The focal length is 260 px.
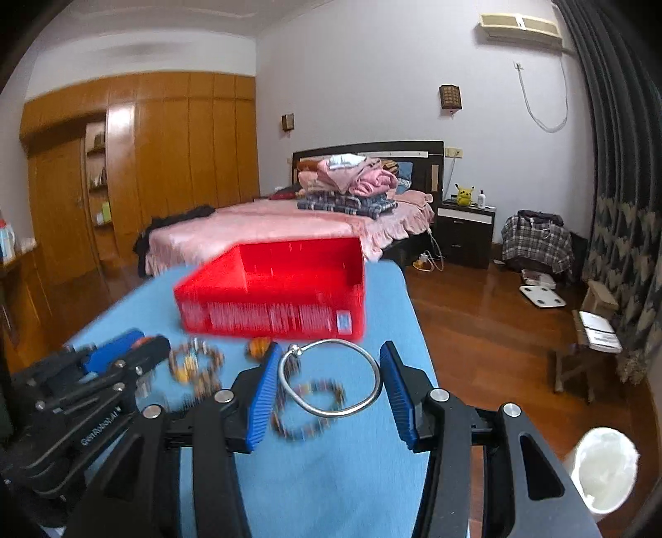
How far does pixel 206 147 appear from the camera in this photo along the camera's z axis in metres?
2.822

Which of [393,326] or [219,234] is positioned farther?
[219,234]

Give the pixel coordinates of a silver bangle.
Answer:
(331, 377)

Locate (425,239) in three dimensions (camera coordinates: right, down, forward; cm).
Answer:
(75.9, -34.3, 193.4)

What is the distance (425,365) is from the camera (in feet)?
0.797

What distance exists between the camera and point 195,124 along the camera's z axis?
255.5cm

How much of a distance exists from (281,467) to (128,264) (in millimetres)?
3327

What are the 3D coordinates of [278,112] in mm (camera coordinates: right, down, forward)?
(-737, -2394, 2960)

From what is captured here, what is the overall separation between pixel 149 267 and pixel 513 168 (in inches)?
120.35

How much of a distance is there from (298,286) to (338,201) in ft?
3.786

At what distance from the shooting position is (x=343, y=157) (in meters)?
1.394

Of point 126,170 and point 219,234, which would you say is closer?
point 219,234

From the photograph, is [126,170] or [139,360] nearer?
[139,360]

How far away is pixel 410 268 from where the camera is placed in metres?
1.851

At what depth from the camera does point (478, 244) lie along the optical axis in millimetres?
1713

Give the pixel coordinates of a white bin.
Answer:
(600,468)

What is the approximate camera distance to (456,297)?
140.3 cm

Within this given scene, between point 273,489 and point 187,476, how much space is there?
0.228 ft

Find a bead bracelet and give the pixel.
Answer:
(310, 406)

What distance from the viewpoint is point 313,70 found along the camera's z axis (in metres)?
2.366
